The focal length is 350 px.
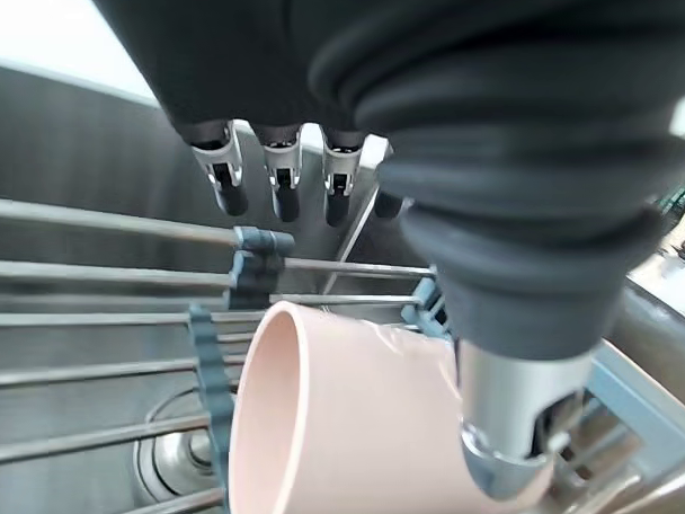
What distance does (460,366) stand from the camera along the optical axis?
75mm

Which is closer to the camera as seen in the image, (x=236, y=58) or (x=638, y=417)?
(x=236, y=58)

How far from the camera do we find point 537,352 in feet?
0.191

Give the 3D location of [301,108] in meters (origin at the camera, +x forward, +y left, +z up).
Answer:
(0.091, 0.011, 0.038)

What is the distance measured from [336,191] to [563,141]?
136mm

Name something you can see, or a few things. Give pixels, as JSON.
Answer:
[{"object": "cup", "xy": [348, 418]}]

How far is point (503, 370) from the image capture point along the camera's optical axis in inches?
2.50

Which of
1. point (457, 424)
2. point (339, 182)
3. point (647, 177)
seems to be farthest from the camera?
point (339, 182)

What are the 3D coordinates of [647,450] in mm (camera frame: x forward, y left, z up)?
(188, -170, -108)

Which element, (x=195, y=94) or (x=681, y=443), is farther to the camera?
(x=681, y=443)

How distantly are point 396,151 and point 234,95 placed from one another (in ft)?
0.146

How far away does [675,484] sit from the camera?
173 millimetres

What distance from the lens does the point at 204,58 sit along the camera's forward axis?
71mm

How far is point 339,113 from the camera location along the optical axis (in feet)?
0.319

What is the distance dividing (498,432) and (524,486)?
0.062 feet

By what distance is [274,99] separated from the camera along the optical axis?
8.6 centimetres

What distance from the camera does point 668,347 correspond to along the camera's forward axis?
421 mm

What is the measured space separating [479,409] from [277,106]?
8.5cm
